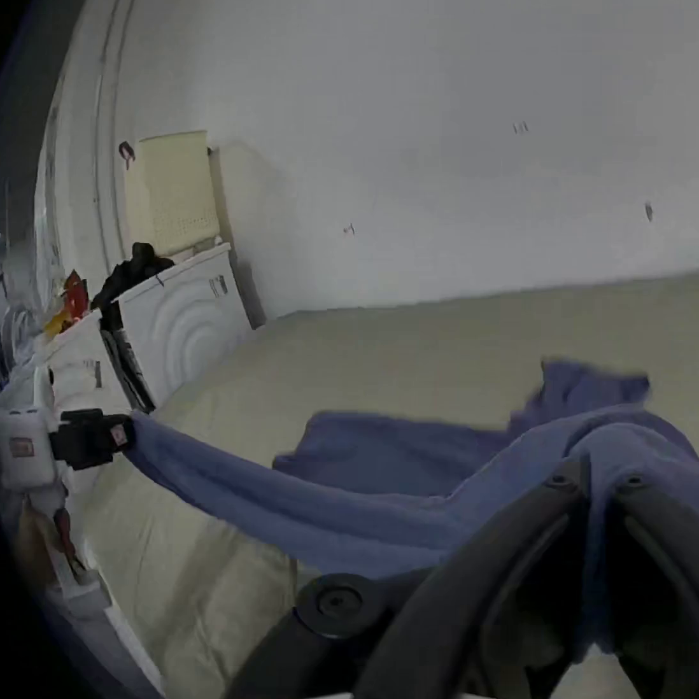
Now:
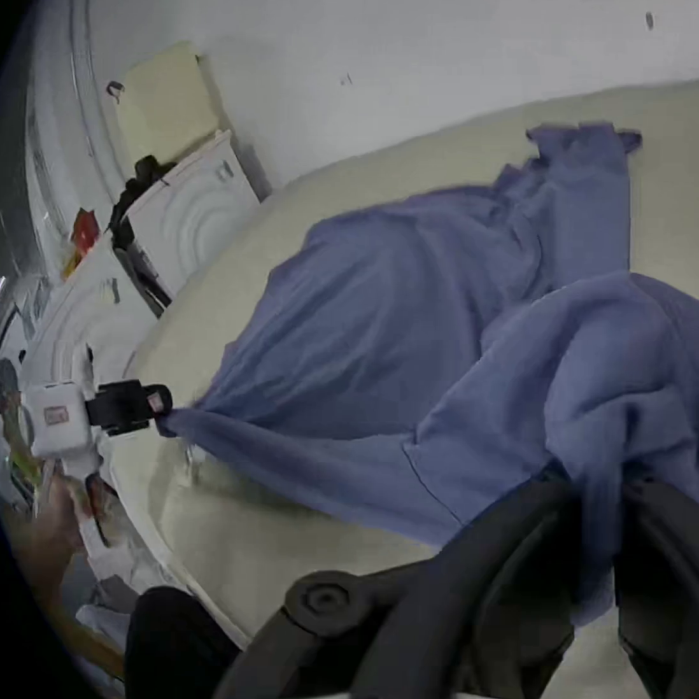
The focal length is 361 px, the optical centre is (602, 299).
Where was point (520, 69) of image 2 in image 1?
[520, 251]
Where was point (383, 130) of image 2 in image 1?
[380, 288]
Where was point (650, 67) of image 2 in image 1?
[646, 257]
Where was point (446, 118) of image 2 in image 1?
[444, 289]
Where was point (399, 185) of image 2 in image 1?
[400, 387]
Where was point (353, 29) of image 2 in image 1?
[361, 177]
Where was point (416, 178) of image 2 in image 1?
[417, 383]
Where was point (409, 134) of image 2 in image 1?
[406, 298]
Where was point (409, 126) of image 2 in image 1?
[406, 290]
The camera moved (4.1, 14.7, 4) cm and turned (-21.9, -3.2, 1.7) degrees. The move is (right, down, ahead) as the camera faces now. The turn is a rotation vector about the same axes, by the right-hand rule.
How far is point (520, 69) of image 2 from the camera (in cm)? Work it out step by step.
Same point in image 1: (520, 251)
Lens distortion: too large to triangulate
Depth by eye ≈ 89.1 cm
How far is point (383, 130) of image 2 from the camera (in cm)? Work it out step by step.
Same point in image 1: (380, 288)
Lens distortion: too large to triangulate
Depth by eye ≈ 98.9 cm
